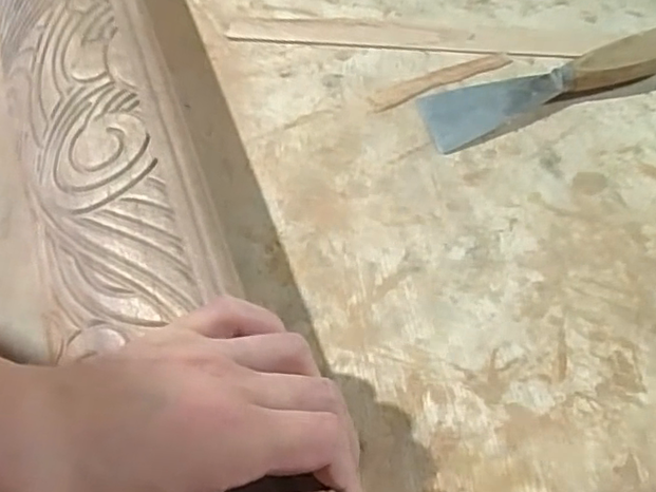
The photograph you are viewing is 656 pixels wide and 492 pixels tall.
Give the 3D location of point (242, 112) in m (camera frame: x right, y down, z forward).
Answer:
(-0.053, -0.084, 0.419)

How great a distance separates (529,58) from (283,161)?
175 mm

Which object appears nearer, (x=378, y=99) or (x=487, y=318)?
(x=487, y=318)

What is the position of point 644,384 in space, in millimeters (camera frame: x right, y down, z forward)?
(152, 66, 299)

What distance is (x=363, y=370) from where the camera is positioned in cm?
31.7

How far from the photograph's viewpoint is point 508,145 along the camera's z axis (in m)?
0.39

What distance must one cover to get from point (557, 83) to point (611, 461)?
0.748 feet

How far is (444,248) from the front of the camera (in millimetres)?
352

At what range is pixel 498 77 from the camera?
41.6cm

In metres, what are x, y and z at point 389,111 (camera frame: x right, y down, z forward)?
(0.039, -0.084, 0.410)

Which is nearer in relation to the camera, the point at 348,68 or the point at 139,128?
the point at 139,128

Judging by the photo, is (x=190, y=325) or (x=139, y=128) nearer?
(x=190, y=325)

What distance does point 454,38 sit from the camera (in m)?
0.44

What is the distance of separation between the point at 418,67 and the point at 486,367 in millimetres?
212

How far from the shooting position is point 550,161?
37.8cm

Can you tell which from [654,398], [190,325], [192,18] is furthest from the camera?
[192,18]

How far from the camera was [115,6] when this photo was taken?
1.378 ft

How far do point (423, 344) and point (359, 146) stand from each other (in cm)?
13.5

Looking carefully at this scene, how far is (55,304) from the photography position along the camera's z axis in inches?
13.07

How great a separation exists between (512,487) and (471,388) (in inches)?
1.94

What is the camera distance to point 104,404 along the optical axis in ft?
0.71

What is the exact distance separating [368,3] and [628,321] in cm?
28.5

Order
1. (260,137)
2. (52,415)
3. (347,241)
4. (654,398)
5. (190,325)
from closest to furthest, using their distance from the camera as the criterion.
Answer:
(52,415) < (190,325) < (654,398) < (347,241) < (260,137)
